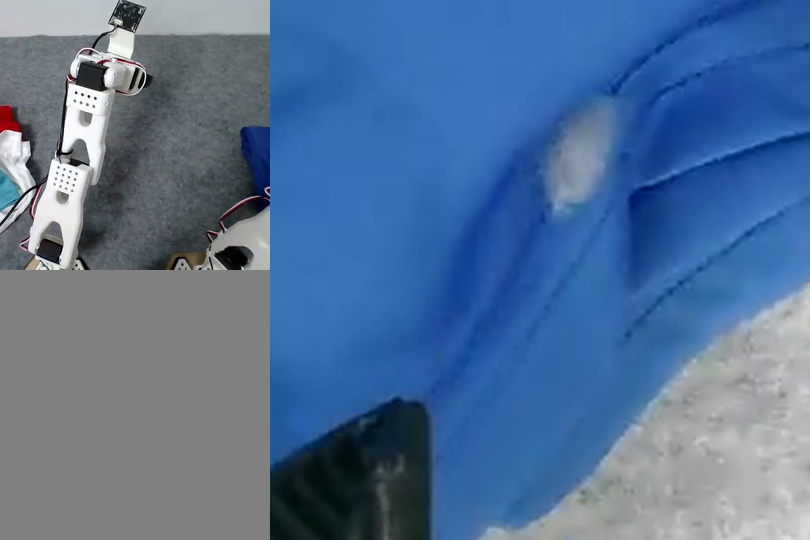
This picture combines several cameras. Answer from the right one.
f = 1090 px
What's the camera depth reading for point (691, 64)? A rough figure will do.
16 cm.

Is point (573, 473) less than 8 cm from the camera? Answer yes or no.
No.

Where along the depth axis is point (456, 156), counting from the camera? A rough figure will do.
16 cm.

How far away does point (453, 118) sit from the point where this was shot? A rough figure will do.
16 cm.

distance camera point (492, 419)
A rough figure will do.
17 cm.

